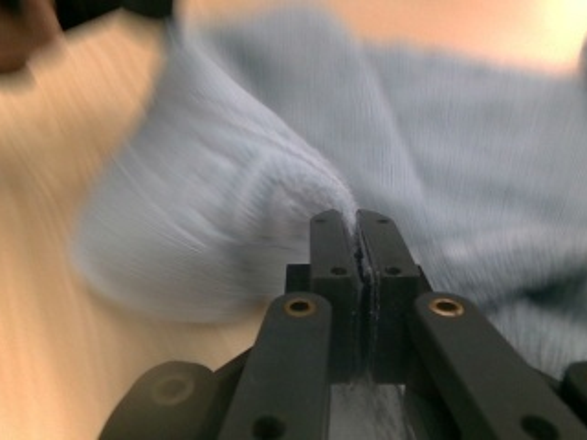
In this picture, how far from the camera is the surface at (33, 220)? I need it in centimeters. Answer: 27.3 centimeters
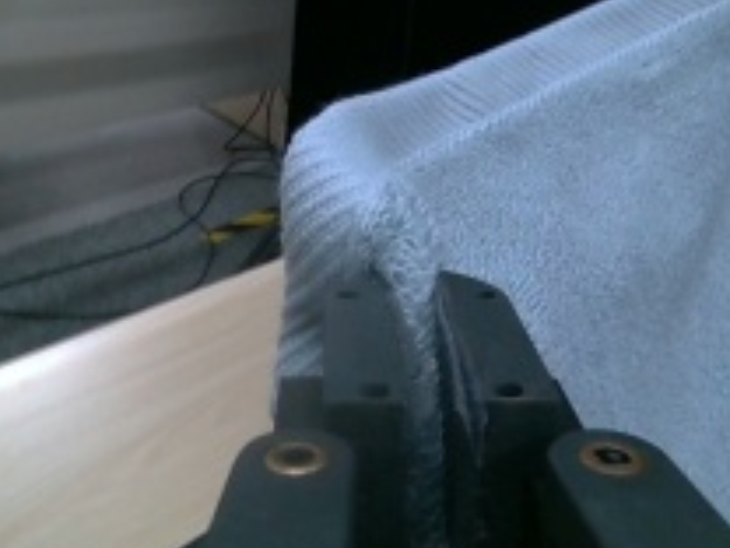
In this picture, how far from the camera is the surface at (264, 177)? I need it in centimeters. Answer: 214.5 centimeters
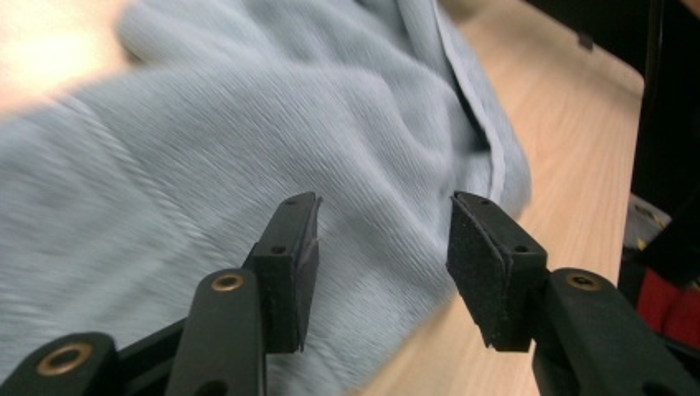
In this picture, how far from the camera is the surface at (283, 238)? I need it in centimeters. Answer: 7.9 centimeters
